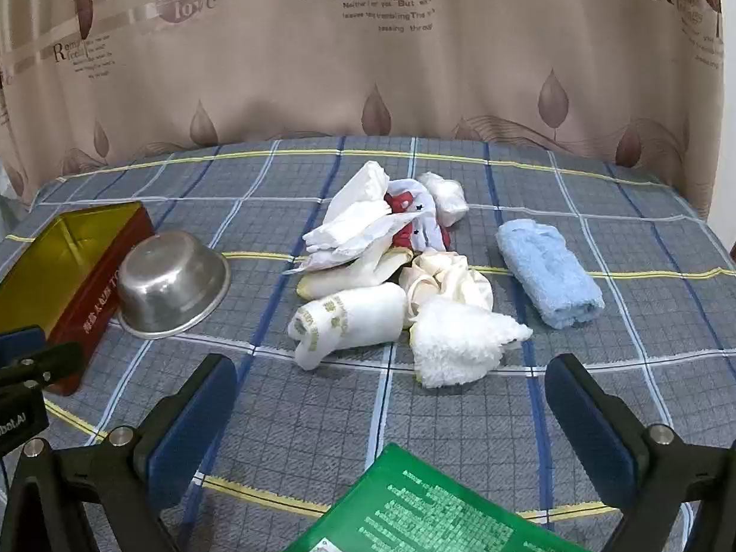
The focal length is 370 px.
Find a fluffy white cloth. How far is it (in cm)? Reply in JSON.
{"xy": [457, 341], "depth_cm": 21.4}
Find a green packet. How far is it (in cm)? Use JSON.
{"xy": [411, 545], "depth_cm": 11.0}
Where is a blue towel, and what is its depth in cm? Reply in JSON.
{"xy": [553, 277], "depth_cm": 27.8}
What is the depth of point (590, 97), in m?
0.469
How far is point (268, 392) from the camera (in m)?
0.235
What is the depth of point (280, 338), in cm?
27.5
